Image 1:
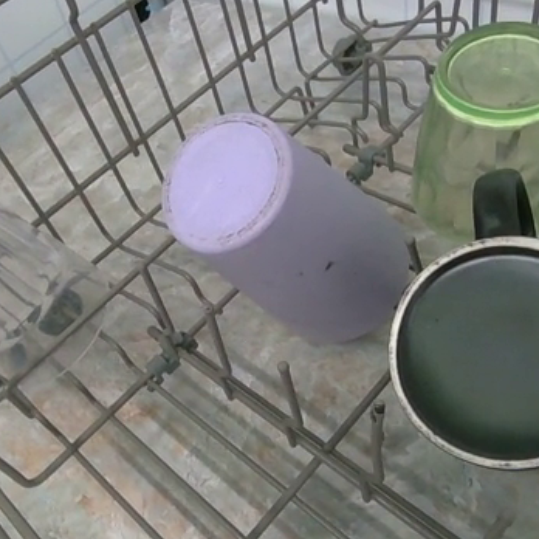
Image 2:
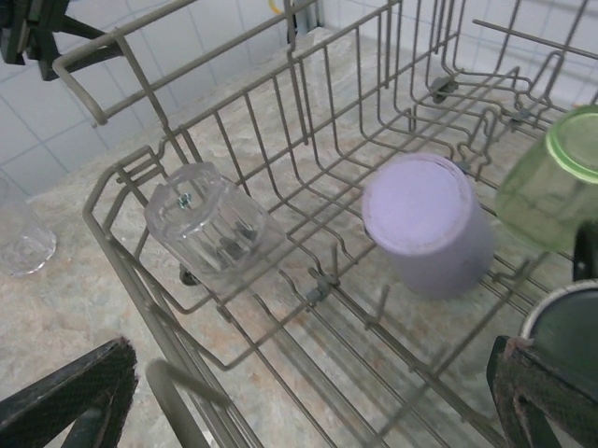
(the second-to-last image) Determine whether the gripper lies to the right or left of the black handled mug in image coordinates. Left
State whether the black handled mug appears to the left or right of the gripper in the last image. Right
